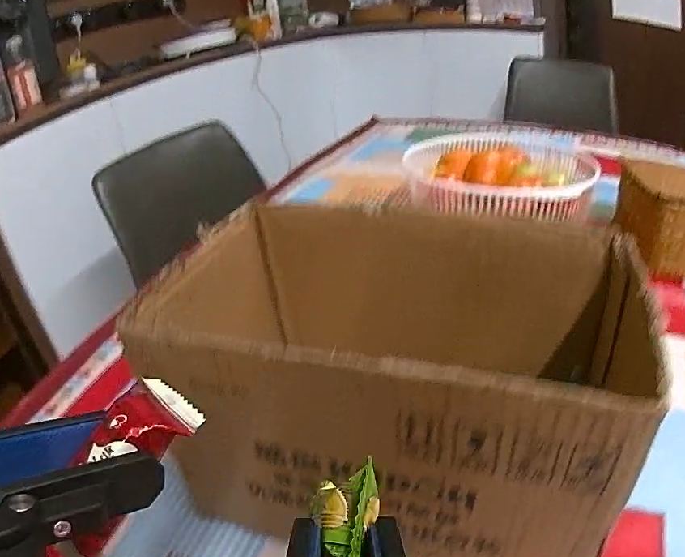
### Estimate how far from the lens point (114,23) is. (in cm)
roughly 146.8 cm

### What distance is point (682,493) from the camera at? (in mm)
roughly 250 mm

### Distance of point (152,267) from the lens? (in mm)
roughly 874 mm

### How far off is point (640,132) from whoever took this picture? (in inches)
roughly 80.1 in

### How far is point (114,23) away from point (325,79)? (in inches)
roughly 35.1 in

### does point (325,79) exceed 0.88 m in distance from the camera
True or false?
true

